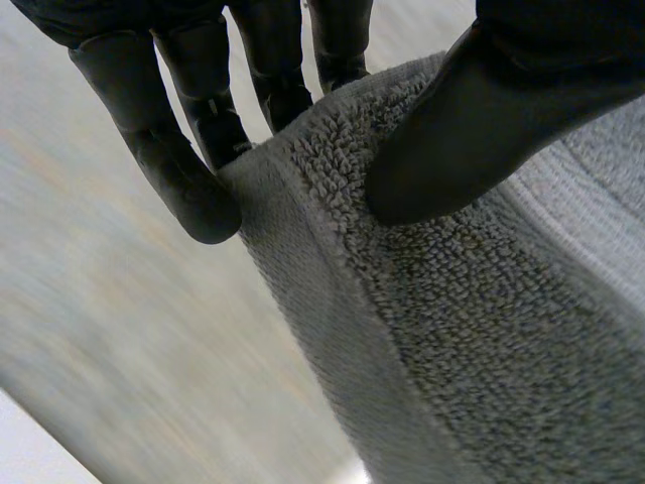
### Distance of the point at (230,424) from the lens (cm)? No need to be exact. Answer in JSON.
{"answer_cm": 56}

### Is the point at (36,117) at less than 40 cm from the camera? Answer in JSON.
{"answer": false}

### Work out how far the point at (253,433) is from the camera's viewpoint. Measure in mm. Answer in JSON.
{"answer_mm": 567}

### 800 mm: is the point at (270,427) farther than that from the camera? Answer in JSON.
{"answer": false}

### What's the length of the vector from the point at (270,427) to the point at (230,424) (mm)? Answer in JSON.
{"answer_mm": 58}

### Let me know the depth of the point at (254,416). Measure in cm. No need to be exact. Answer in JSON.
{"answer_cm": 57}

